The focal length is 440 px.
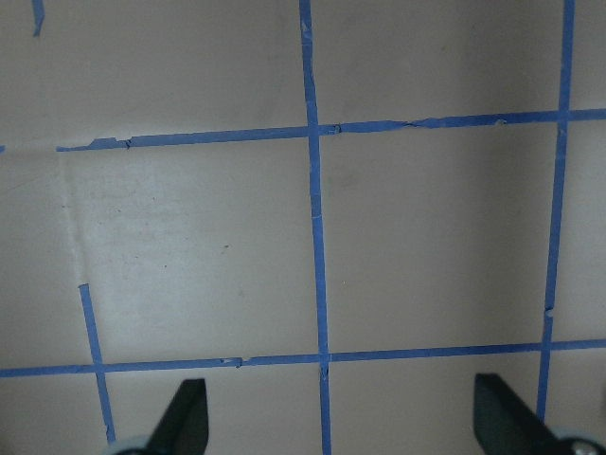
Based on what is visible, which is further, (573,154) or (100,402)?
(100,402)

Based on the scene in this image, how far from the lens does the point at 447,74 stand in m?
0.410

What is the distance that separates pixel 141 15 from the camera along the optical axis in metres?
0.401

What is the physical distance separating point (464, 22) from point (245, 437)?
486 millimetres

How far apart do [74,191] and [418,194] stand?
0.341 meters

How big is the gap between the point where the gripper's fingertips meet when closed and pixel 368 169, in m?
0.298

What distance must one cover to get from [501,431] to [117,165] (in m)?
0.407

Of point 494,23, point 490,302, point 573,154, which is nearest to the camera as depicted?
point 494,23

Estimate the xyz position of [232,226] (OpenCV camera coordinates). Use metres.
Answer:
(-0.073, -0.002, 0.445)

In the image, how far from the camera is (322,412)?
493 mm

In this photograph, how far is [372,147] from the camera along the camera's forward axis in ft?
1.398

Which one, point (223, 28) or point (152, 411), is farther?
point (152, 411)

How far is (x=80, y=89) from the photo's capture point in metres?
0.416

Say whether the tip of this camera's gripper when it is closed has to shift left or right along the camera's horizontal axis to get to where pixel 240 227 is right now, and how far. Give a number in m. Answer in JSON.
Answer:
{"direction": "left", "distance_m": 0.076}

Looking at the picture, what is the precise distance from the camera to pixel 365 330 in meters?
0.470

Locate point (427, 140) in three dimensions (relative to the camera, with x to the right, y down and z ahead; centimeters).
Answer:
(11.8, -8.4, 42.4)

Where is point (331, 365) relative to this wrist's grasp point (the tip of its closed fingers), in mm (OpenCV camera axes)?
(17, 92, 319)

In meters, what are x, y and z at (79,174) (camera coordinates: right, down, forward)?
(-0.223, -0.052, 0.434)

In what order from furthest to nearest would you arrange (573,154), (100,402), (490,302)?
(100,402) > (490,302) > (573,154)

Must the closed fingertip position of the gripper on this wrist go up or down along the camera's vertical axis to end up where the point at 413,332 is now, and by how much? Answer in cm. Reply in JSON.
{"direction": "down", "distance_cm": 5.4}

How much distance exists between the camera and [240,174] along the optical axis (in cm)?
43.3

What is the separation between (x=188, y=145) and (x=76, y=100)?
0.371ft

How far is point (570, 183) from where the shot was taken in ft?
1.417

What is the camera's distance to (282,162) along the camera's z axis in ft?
1.411

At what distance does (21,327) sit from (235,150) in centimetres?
30.3

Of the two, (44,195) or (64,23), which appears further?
(44,195)

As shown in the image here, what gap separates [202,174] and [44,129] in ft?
0.516
